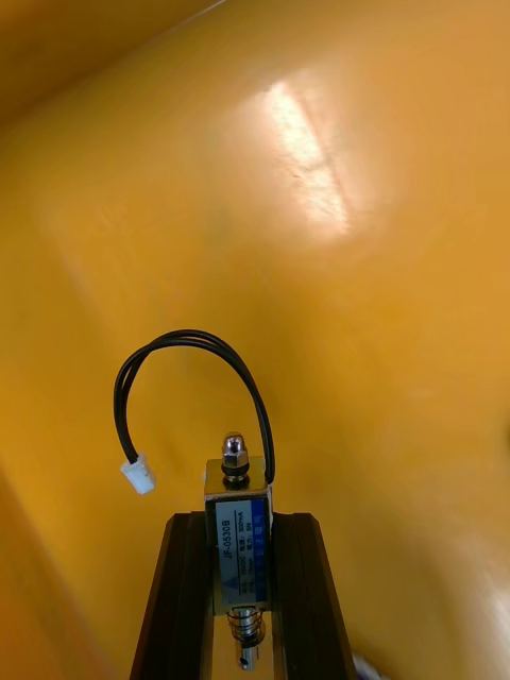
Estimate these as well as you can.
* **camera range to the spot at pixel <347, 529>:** 130 mm
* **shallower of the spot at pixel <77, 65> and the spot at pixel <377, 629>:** the spot at pixel <77, 65>
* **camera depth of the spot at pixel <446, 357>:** 120 mm
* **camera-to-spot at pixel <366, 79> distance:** 111 mm
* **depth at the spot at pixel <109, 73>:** 116 mm
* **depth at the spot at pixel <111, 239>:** 122 mm
